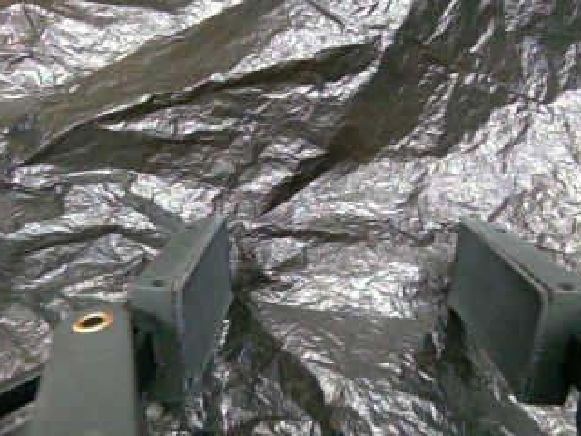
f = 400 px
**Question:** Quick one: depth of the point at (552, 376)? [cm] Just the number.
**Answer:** 6.4

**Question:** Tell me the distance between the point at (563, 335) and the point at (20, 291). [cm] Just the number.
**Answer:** 12.3

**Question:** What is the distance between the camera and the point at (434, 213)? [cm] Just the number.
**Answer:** 10.7

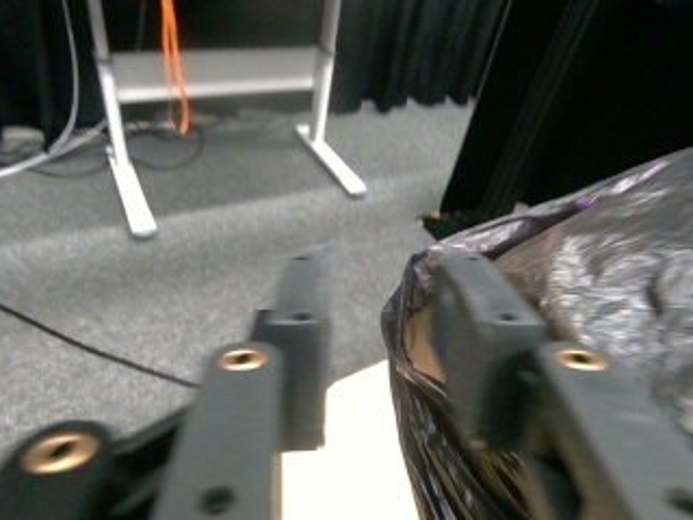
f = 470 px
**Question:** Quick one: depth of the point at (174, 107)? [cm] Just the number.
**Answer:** 184.6

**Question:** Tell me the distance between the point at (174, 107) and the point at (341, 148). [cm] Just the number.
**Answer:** 68.4

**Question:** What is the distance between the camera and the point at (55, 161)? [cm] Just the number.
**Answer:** 156.5

